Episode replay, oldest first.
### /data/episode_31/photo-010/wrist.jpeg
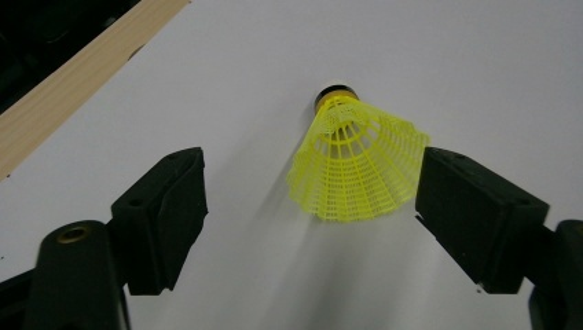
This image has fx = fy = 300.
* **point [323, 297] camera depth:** 5.4 inches
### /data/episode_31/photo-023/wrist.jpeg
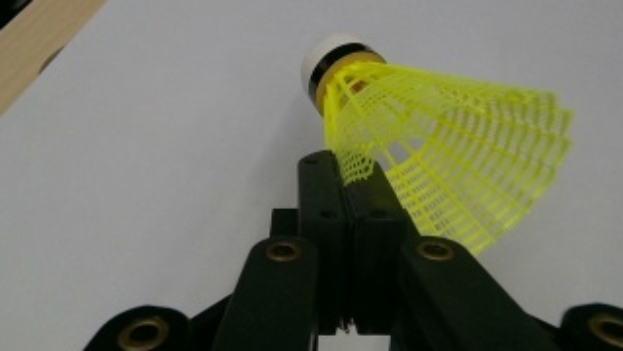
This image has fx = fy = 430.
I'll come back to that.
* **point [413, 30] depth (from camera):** 8.6 inches
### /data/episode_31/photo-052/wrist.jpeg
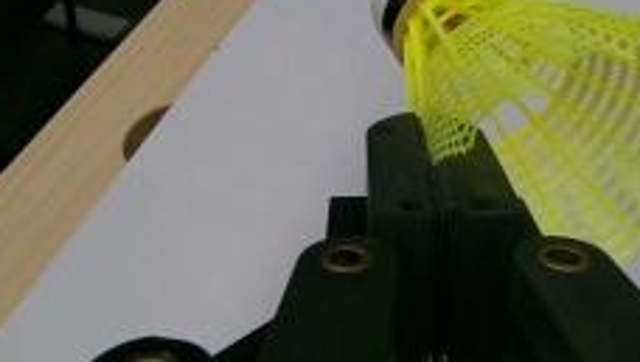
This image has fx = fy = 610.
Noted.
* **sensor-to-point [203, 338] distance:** 10.4 inches
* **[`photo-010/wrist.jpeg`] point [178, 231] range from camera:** 3.2 inches
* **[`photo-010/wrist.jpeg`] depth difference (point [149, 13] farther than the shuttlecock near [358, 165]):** 6.0 inches
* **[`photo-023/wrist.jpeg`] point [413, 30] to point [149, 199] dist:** 6.0 inches
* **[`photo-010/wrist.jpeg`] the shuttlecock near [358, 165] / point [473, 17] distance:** 6.5 inches
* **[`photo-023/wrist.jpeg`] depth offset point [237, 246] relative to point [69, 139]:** -1.5 inches
